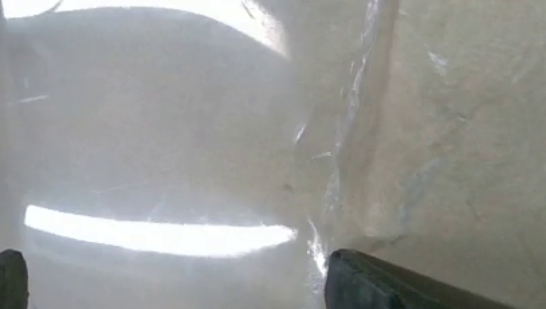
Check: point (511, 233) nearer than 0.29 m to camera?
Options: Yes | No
Yes
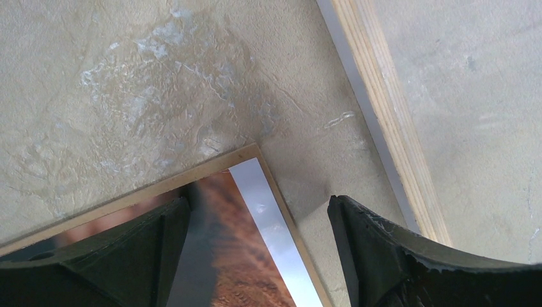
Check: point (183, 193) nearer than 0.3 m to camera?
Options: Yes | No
Yes
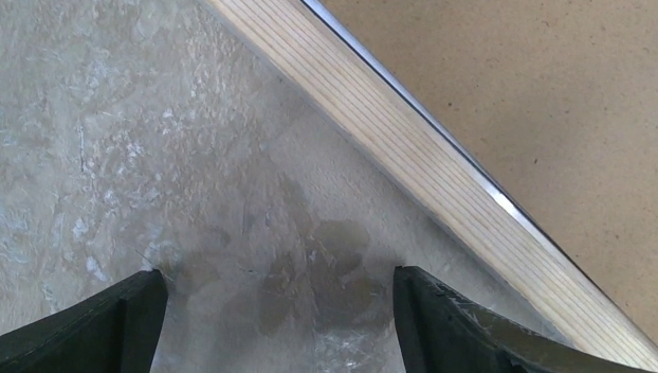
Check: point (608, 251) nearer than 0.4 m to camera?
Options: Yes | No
Yes
